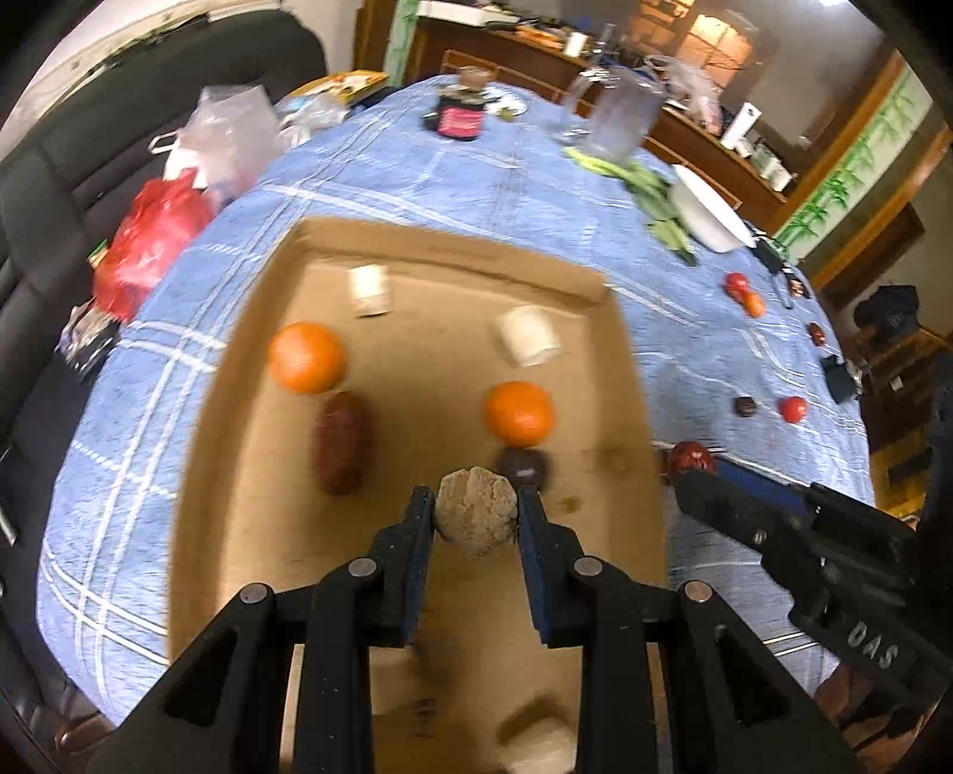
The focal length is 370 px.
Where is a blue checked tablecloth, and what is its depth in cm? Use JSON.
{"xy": [477, 179], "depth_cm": 30.0}
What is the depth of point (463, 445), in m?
0.18
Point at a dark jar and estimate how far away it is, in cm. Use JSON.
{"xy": [459, 116], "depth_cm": 30.7}
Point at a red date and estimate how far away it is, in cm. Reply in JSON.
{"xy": [344, 444], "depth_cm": 14.1}
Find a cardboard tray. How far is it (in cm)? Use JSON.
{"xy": [632, 381], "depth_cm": 19.6}
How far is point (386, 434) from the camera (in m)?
0.17
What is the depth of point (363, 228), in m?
0.19
